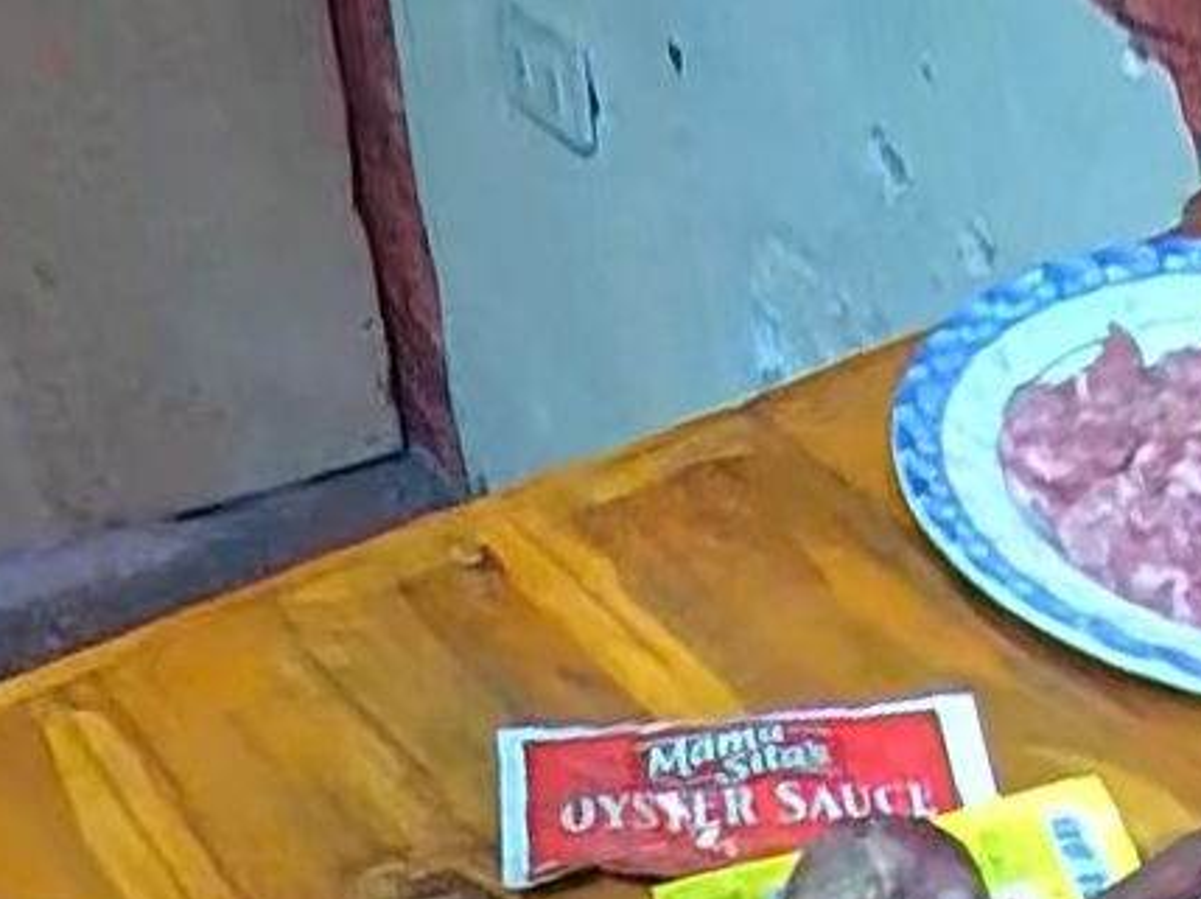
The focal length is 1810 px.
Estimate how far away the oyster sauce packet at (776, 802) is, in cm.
42.0
